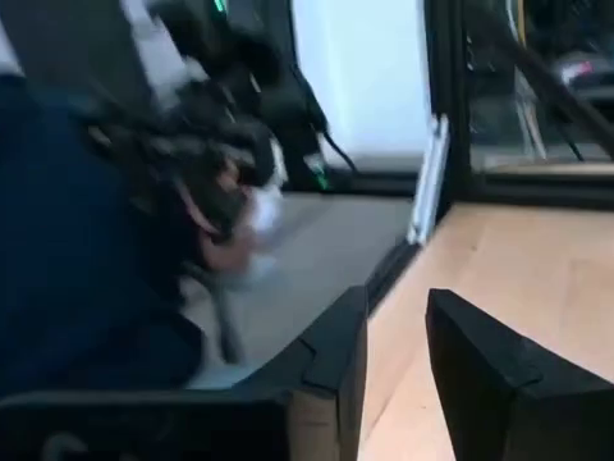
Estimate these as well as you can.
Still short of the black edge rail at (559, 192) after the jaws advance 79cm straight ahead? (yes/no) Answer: No.
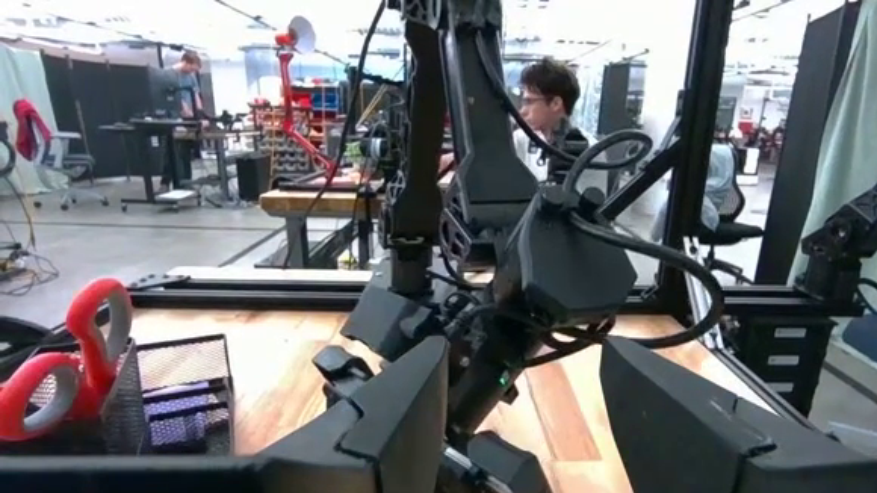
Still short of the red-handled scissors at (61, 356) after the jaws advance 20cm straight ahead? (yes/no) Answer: No.
